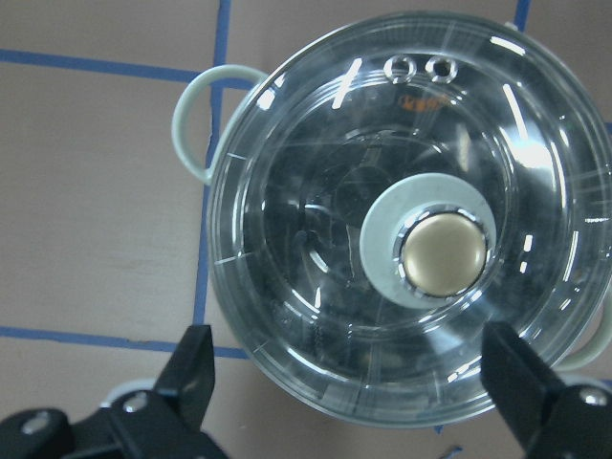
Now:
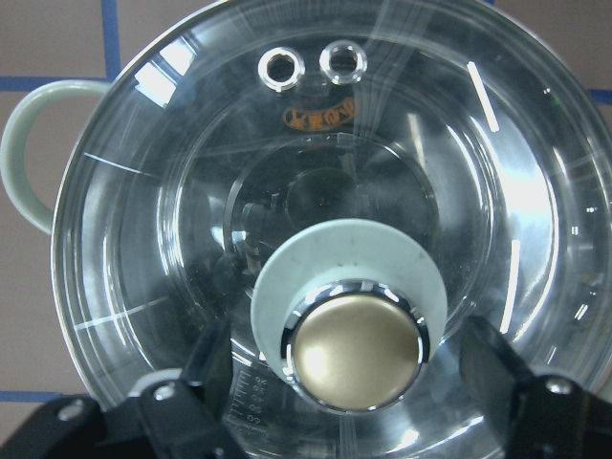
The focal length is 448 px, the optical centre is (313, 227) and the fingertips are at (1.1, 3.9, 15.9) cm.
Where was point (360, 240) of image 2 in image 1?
[444, 186]
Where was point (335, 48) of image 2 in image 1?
[438, 58]
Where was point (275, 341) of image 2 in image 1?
[380, 255]
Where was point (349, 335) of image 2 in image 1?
[440, 240]
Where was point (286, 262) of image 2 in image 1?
[391, 199]
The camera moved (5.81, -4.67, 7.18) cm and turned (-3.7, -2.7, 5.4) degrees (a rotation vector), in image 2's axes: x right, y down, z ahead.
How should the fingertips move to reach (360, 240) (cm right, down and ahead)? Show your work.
In image 1: (444, 186)
Lens distortion: small
With the camera's turn undone = (444, 186) rotated by (3.7, 2.7, -5.4) degrees = (463, 142)
Parallax in x = 463 − 360 = 103 px
Pixels from centre = 463 − 313 = 150 px
Depth = (focal length × move right − pixels from centre × move ahead) / parallax = (448 × 5.81 − 150 × 7.18) / 103 = (2602.88 − 1077) / 103 = 1525.88 / 103 = 14.8 cm
Right of the camera = (x − centre x) × depth / focal length = (360 − 313) × 14.8 / 448 = 1.6 cm
Down from the camera = (y − centre y) × depth / focal length = (240 − 227) × 14.8 / 448 = 0.4 cm
Offset = (right, down, depth) − fingertips = (1.6, 0.4, 14.8) − (1.1, 3.9, 15.9) = (0.5, -3.5, -1.1) cm
Between the fingers? no
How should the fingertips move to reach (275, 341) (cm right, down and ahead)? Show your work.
In image 1: (380, 255)
Lens distortion: small
With the camera's turn undone = (380, 255) rotated by (3.7, 2.7, -5.4) degrees = (403, 219)
Parallax in x = 403 − 275 = 128 px
Pixels from centre = 403 − 313 = 90 px
Depth = (focal length × move right − pixels from centre × move ahead) / parallax = (448 × 5.81 − 90 × 7.18) / 128 = (2602.88 − 646.2) / 128 = 1956.68 / 128 = 15.3 cm
Right of the camera = (x − centre x) × depth / focal length = (275 − 313) × 15.3 / 448 = -1.3 cm
Down from the camera = (y − centre y) × depth / focal length = (341 − 227) × 15.3 / 448 = 3.9 cm
Offset = (right, down, depth) − fingertips = (-1.3, 3.9, 15.3) − (1.1, 3.9, 15.9) = (-2.4, 0.0, -0.6) cm
Between the fingers? maybe
